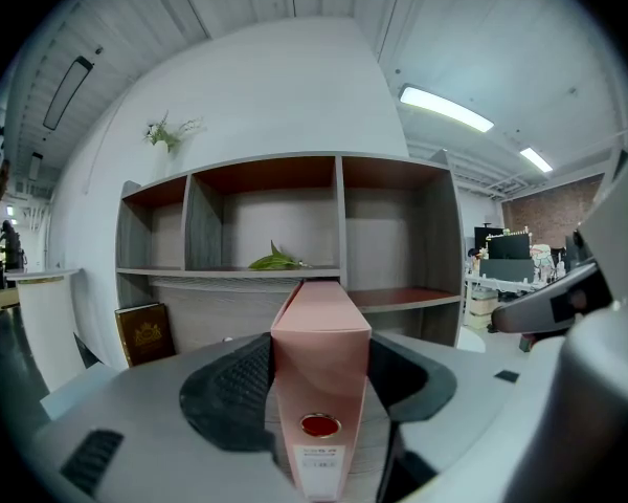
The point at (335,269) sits 25.1 centimetres from the camera.
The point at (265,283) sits 37.4 centimetres from the camera.
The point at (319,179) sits 34.9 centimetres from the camera.
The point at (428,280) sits 35.2 centimetres from the camera.
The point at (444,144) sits 175.5 centimetres from the camera.
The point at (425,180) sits 31.3 centimetres from the camera.
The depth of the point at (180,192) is 33.6 centimetres.
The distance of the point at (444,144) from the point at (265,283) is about 310.6 centimetres.
